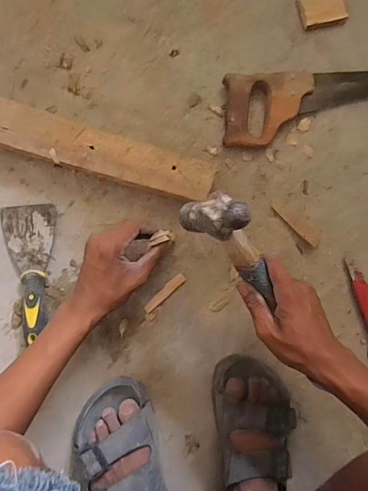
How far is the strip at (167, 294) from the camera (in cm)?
51.4
